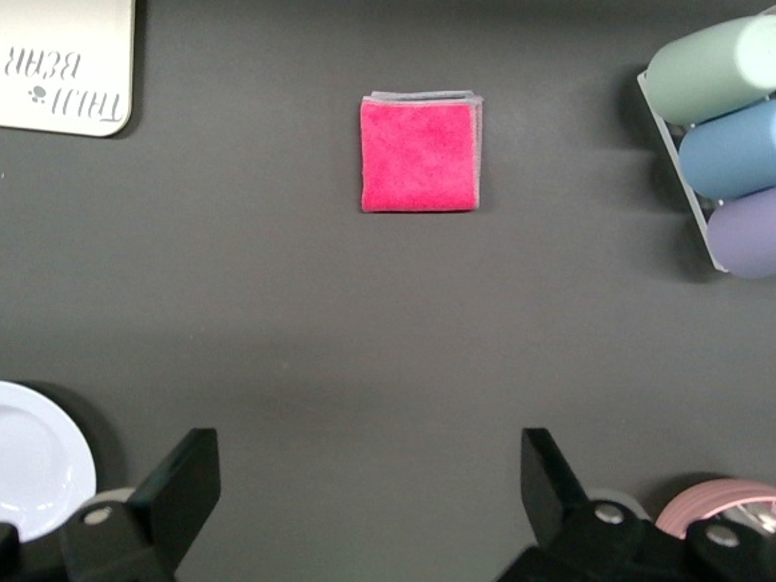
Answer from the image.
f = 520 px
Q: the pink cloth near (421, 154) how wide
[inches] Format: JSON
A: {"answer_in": 4.8}
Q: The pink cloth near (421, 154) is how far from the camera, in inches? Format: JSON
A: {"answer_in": 20.8}
